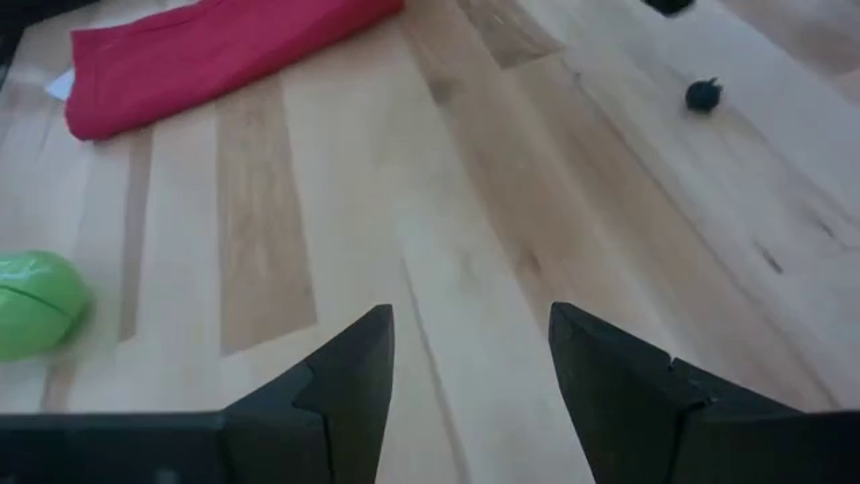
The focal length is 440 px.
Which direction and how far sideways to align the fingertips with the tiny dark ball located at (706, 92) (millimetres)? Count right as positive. 119
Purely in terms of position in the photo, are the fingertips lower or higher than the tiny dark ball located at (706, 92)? lower
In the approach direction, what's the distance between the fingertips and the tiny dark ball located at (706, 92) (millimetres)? 122
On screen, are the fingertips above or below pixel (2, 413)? above
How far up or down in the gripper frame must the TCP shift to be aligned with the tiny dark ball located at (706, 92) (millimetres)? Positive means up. 51
